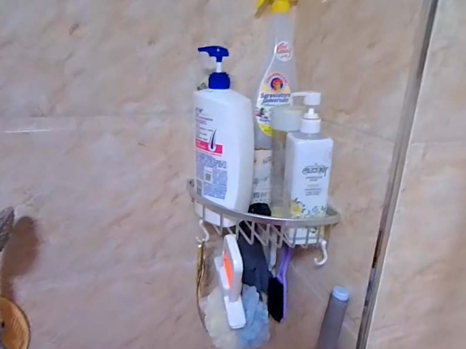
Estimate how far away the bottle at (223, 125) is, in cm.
56.7
